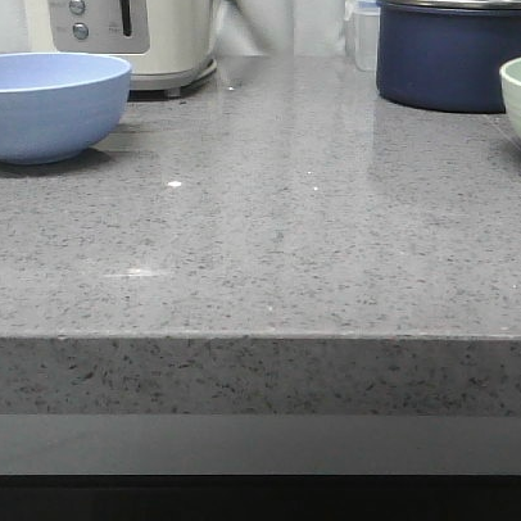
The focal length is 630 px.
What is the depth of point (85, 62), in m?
0.483
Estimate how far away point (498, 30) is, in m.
0.517
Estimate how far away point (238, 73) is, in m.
0.912
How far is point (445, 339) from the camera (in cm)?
24.3
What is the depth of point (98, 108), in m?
0.399
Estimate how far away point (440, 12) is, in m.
0.515
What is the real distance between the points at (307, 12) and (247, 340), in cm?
64.4
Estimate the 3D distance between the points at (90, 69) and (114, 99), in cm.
9.1
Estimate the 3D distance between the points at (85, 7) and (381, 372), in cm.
44.5
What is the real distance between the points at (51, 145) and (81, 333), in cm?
19.0
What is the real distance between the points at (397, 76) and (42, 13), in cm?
31.6
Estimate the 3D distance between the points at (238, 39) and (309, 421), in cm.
70.6
